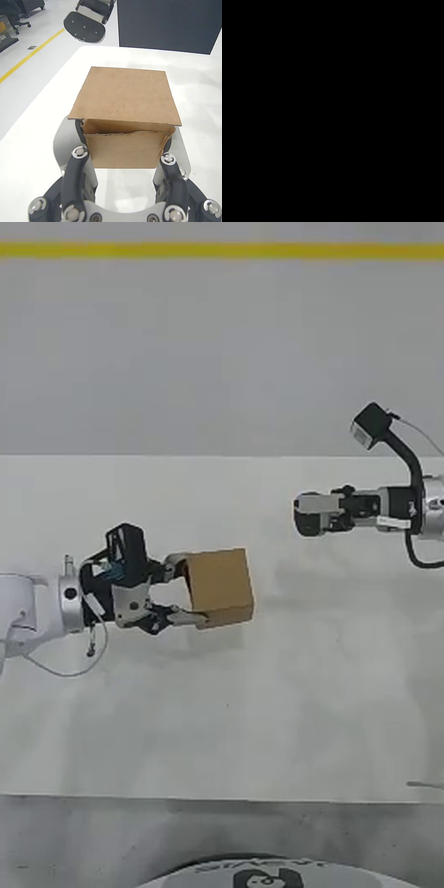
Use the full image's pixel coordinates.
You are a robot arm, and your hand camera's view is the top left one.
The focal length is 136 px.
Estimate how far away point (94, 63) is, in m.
0.514
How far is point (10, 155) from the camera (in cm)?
30.9
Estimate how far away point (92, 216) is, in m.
0.060
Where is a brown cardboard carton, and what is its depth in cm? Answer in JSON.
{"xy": [123, 96], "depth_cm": 11.4}
